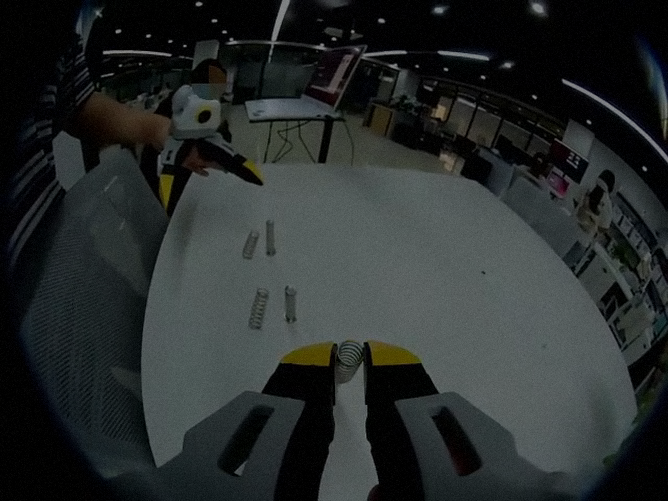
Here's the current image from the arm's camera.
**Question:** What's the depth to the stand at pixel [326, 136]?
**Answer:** 803 millimeters.

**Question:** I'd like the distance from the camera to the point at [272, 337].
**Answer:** 228 millimeters.

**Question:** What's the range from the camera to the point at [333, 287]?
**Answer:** 303 millimeters.

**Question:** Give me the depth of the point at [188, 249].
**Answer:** 291 millimeters.

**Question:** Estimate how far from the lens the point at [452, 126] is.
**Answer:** 4644 millimeters.

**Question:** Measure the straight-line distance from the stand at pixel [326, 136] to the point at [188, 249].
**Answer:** 704 millimeters.

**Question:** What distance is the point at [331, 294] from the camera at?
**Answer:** 292 millimeters.

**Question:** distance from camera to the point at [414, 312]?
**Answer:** 294 millimeters.

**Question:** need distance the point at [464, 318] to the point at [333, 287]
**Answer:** 213 millimeters.

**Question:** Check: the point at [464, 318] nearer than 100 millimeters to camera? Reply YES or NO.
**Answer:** NO.

